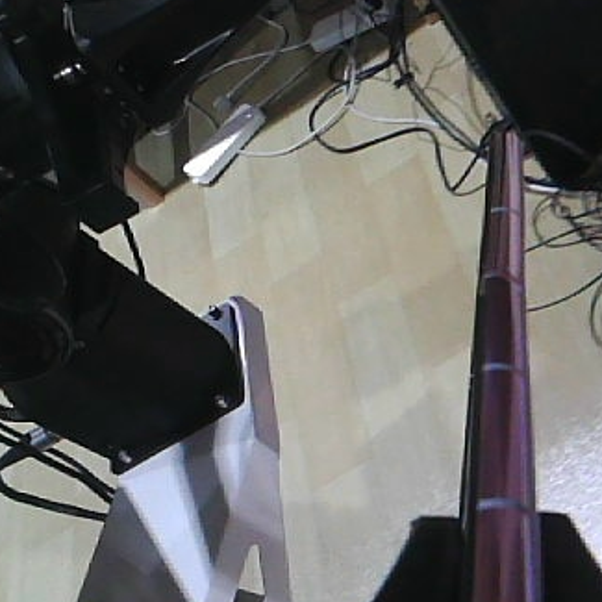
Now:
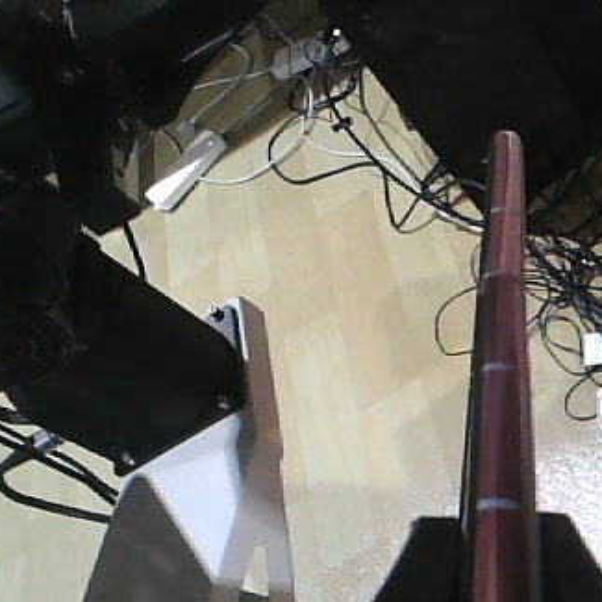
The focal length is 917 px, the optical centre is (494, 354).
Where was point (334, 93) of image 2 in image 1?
[375, 62]
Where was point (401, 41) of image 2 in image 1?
out of view
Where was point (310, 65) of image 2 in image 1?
[351, 35]
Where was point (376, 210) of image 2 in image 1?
[429, 175]
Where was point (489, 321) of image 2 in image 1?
moved
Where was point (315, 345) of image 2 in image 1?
[374, 306]
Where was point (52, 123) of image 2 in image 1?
moved
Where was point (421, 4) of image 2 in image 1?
out of view
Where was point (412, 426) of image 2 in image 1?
hidden
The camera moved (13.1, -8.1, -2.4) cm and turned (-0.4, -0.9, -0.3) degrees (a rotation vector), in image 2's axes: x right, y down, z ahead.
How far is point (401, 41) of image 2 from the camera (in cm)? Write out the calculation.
In image 1: out of view, so can't triangulate
Depth ≈ 127.1 cm
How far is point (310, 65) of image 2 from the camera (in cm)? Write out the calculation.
In image 1: (351, 35)
Lens distortion: small
With the camera's turn undone = (351, 35) rotated by (0.4, 0.9, 0.3) degrees = (367, 28)
Disparity in x = 367 − 310 = 57 px
Pixels from centre = 367 − 494 = -127 px
Depth = (focal length × move right − pixels from centre × move ahead) / disparity = (917 × 13.1 − (-127) × (-2.4)) / 57 = (12012.7 − 304.8) / 57 = 11707.9 / 57 = 205.4 cm
